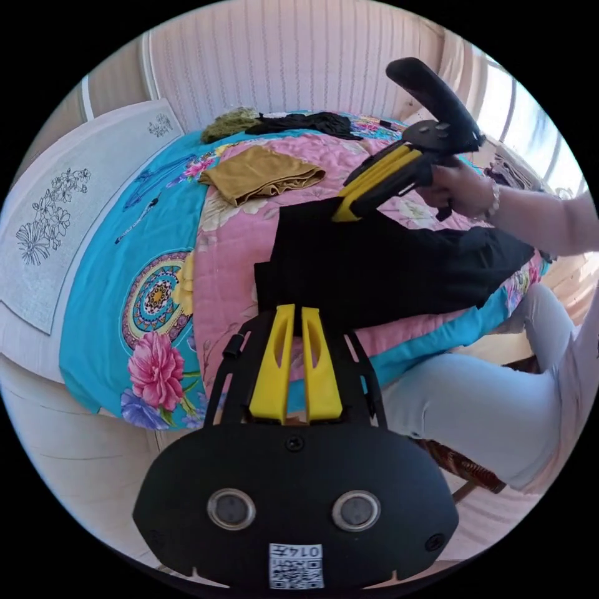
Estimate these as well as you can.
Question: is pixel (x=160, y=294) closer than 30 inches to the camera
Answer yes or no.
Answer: yes

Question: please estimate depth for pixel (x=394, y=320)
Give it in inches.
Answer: roughly 10.2 inches

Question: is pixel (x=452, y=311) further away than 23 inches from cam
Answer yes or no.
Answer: no

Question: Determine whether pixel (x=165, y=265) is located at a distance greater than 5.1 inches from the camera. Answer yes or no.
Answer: yes

